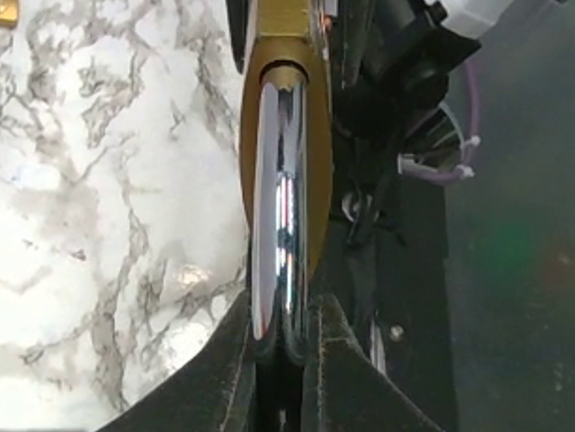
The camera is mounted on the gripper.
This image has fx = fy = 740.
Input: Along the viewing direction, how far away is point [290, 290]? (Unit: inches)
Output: 4.6 inches
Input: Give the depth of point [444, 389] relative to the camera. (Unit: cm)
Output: 51.2 centimeters
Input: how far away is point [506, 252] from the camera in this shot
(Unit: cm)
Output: 59.6 centimeters
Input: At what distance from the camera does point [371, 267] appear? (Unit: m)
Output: 0.537 meters
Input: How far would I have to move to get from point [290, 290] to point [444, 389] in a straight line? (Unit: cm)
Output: 42.5 centimeters
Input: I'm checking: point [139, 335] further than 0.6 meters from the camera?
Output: no
